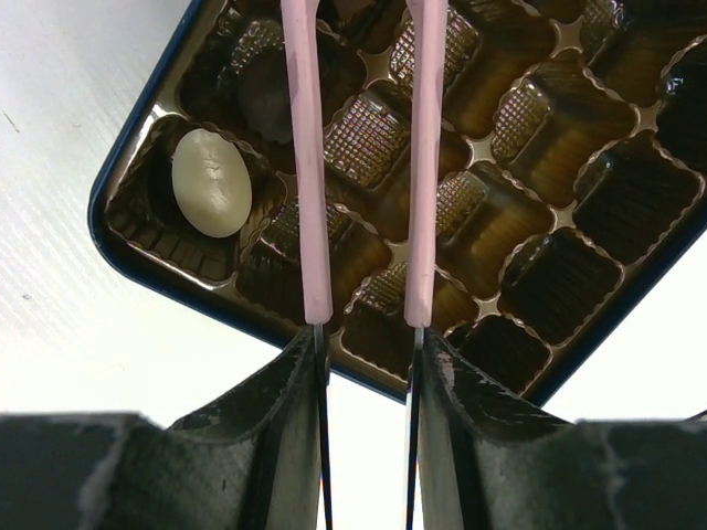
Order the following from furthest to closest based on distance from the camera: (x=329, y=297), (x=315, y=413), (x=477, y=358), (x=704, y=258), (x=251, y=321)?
(x=704, y=258)
(x=477, y=358)
(x=251, y=321)
(x=329, y=297)
(x=315, y=413)

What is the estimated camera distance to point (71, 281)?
0.666 feet

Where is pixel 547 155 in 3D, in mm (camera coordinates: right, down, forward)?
(81, -46, 194)

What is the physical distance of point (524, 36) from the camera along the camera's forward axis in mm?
158

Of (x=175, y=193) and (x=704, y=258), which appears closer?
(x=175, y=193)

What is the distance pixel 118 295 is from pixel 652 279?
220 millimetres

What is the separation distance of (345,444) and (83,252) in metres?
0.16

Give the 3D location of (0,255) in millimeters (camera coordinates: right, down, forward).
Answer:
(-139, -4, 194)

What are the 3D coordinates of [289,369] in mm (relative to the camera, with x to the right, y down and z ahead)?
(-13, 22, 101)

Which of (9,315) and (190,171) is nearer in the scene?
(190,171)

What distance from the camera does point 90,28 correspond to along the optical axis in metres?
0.17

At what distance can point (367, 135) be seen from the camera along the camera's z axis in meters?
0.19

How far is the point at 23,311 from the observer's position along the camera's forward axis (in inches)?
8.08

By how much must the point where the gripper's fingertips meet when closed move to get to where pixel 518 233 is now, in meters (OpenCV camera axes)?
(0.060, -0.031, 0.036)

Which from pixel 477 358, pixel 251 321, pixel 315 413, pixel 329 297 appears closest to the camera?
pixel 315 413

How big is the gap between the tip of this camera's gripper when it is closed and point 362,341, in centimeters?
4.1

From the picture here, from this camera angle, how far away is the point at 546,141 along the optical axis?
19.7 centimetres

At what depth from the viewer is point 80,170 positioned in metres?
0.19

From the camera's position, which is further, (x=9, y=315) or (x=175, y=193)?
(x=9, y=315)

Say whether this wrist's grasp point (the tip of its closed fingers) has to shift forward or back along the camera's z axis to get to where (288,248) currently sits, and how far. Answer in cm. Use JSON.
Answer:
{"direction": "forward", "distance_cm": 5.8}

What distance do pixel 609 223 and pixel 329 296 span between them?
0.468 feet

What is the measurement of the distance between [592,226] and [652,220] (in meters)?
0.03

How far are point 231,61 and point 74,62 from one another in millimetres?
54

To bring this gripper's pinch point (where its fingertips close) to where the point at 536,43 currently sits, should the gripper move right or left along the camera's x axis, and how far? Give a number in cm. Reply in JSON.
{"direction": "right", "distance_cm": 5.5}

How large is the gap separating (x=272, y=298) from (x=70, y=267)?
0.304ft

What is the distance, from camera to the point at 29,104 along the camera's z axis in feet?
0.57

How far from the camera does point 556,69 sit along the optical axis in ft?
0.53
